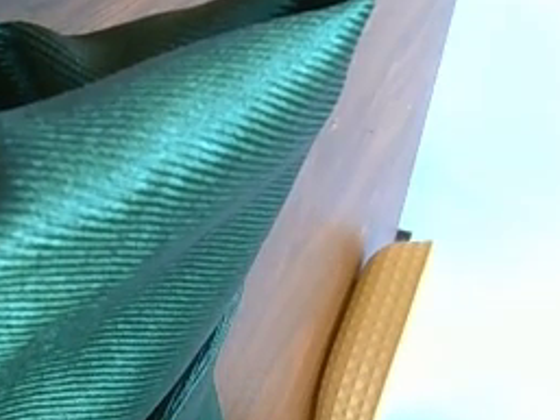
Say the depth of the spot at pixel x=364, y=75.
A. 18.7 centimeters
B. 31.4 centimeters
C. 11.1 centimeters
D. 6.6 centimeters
B
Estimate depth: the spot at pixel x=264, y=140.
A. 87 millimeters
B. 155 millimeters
A
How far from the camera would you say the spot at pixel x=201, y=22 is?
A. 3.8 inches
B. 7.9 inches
A
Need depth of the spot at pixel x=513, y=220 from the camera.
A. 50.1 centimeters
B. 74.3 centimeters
B
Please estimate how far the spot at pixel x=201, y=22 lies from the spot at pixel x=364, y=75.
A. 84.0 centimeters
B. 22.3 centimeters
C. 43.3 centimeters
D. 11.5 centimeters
B
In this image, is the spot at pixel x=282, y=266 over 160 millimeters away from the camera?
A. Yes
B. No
A
